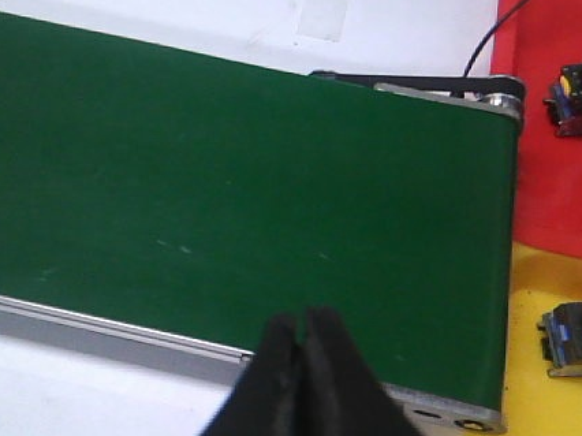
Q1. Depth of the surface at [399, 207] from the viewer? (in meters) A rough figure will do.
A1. 0.32 m from the camera.

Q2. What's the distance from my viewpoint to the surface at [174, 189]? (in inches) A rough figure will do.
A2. Depth: 13 in.

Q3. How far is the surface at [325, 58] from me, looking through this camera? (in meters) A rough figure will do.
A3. The camera is 0.44 m from the surface at [325, 58].

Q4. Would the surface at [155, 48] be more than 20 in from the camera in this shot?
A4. no

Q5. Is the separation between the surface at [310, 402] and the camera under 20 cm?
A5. yes

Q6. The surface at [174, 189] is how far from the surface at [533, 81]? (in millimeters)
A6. That's roughly 258 mm.

